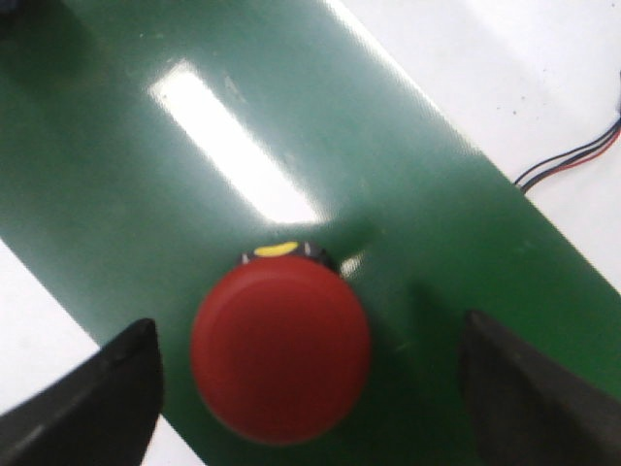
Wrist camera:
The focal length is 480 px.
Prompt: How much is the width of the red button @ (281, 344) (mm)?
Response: Probably around 45 mm.

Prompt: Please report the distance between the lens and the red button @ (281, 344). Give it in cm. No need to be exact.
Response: About 12 cm from the camera.

